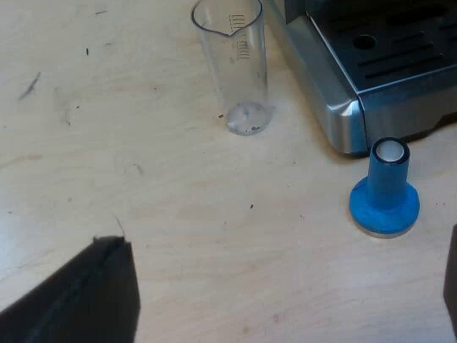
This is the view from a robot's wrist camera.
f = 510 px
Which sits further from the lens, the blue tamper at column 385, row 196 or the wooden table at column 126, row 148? Measured from the camera, the farther of the wooden table at column 126, row 148 and the blue tamper at column 385, row 196 is the wooden table.
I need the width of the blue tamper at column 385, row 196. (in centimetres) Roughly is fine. Width-wise, the blue tamper at column 385, row 196 comes in at 4 cm.
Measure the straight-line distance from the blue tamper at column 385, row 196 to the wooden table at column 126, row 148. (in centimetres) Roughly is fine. Going straight from the blue tamper at column 385, row 196 to the wooden table at column 126, row 148 covers 23 cm.
